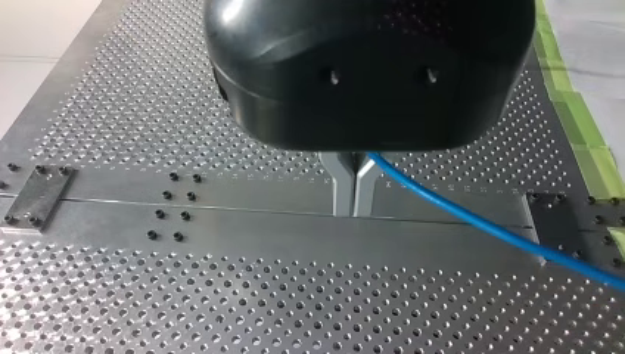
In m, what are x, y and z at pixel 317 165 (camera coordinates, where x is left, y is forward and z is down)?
(0.000, 0.595, -0.033)

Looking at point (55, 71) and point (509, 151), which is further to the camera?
point (55, 71)

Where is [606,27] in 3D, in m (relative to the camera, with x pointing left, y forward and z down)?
(-0.539, 0.836, -0.306)

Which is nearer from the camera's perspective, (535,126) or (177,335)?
(177,335)

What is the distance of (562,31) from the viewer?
2.674 ft

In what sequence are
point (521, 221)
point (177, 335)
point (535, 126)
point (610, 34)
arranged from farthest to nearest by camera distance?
point (610, 34) > point (535, 126) > point (521, 221) > point (177, 335)

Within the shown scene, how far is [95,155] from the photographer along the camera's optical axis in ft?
1.97

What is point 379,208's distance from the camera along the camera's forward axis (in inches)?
21.68

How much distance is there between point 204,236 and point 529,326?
0.36 m

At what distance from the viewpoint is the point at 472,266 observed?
50.1 cm

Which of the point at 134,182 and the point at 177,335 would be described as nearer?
the point at 177,335

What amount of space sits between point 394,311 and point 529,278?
0.16 m

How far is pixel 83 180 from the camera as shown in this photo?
0.57 meters

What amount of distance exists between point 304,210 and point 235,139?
158 millimetres

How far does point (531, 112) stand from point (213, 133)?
467mm

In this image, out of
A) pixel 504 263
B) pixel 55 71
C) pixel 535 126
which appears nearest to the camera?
pixel 504 263

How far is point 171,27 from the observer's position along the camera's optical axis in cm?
80.4

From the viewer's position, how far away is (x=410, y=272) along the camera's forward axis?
19.48 inches

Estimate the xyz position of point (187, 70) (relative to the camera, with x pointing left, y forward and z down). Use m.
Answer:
(0.209, 0.724, -0.195)

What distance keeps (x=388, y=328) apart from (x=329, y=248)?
110mm

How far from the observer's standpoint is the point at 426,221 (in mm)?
539

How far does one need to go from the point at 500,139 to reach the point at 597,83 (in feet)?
0.78

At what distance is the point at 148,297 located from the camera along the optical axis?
0.48 m
